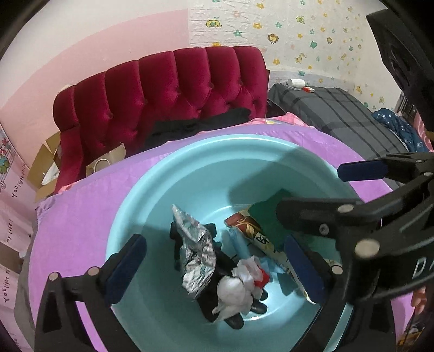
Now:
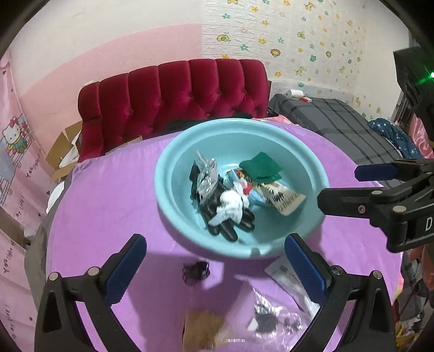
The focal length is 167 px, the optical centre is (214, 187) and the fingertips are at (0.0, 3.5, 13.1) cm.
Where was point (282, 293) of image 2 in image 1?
out of view
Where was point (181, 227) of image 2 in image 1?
out of view
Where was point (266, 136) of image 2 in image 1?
[277, 159]
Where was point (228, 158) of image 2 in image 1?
[226, 196]
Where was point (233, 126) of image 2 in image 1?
[230, 148]
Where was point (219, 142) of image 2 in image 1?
[212, 175]
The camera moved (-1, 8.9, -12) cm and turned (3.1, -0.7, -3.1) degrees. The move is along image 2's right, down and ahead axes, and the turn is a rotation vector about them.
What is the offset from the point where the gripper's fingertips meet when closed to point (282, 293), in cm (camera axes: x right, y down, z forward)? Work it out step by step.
Match in image 1: out of view, so can't triangulate
Depth ≈ 20.5 cm
Right of the camera ≈ 10.6 cm
Down from the camera ≈ 16.6 cm
From the fingertips = (right, down, depth) - fingertips = (10.6, 16.6, 20.5) - (0.0, 3.5, 13.1) = (10.6, 13.1, 7.4) cm
Between the fingers? no
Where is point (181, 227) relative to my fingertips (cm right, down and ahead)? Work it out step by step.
Match in image 1: out of view, so can't triangulate
Depth ≈ 17.7 cm
Right of the camera ≈ -3.5 cm
Down from the camera ≈ 4.4 cm
From the fingertips = (right, down, depth) - fingertips = (-3.5, 4.4, 17.7) - (0.0, 3.5, 13.1) = (-3.5, 0.9, 4.6) cm
Between the fingers? no
